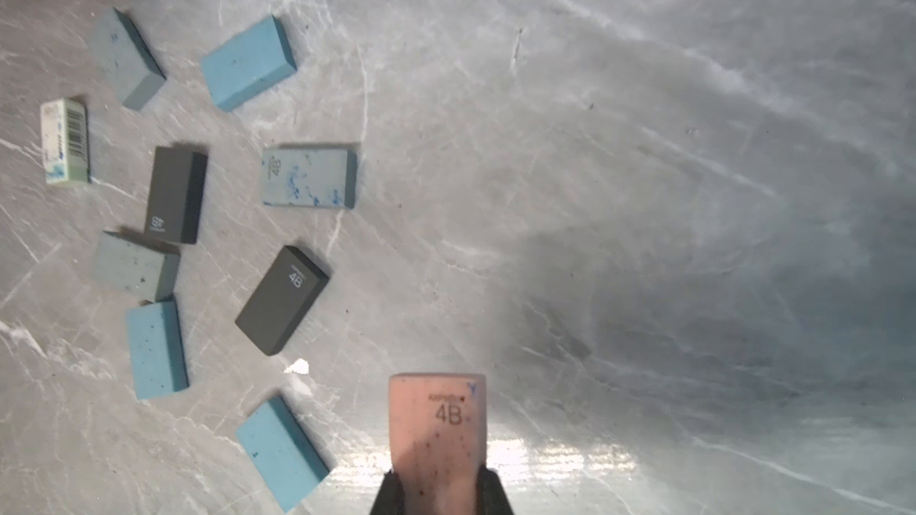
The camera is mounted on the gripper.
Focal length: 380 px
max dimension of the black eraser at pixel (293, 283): 1.8 inches
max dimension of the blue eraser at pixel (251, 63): 1.8 inches
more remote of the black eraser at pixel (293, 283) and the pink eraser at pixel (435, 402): the black eraser
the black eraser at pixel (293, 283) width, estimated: 1.1 inches
